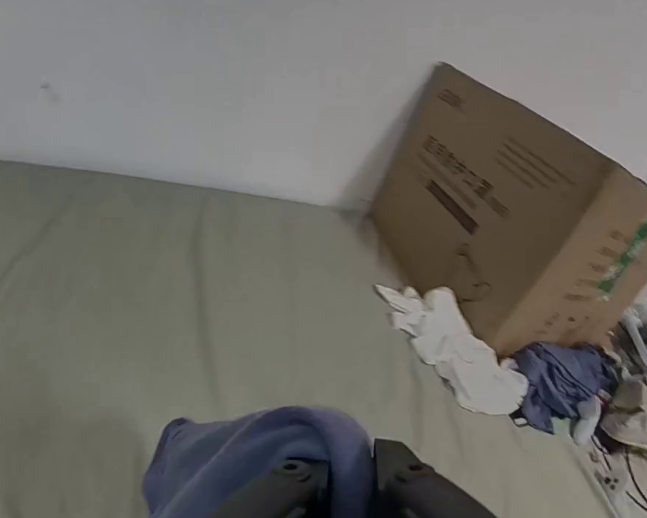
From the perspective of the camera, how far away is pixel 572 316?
2.770ft

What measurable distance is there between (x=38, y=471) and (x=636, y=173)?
2329mm

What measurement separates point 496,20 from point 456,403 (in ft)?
3.34

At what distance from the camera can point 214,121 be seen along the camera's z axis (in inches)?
38.15

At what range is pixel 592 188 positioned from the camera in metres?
0.62

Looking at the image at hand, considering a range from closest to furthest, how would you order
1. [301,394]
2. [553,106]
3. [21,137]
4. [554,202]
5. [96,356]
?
[96,356]
[301,394]
[554,202]
[21,137]
[553,106]

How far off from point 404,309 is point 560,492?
486 millimetres

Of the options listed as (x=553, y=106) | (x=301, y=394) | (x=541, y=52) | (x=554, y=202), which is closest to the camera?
(x=301, y=394)

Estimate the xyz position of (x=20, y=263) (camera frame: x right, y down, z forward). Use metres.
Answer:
(-0.510, 0.005, 0.592)

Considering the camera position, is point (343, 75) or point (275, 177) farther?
point (275, 177)

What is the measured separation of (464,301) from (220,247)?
0.53 metres

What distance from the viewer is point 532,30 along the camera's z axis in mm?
1040

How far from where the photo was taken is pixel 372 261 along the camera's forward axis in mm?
1030

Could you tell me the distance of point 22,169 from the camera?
0.80 m

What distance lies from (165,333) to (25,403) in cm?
23.8

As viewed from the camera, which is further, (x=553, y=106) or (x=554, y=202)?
(x=553, y=106)

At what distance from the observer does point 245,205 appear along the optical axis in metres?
1.04

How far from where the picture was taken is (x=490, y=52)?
1.06 meters

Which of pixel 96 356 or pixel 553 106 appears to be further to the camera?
pixel 553 106

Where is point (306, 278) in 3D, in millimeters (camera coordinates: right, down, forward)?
(-35, 40, 867)

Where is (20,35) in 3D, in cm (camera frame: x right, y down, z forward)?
(-66.9, -48.3, 67.9)

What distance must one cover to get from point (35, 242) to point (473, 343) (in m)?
0.85

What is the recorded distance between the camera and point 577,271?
735mm
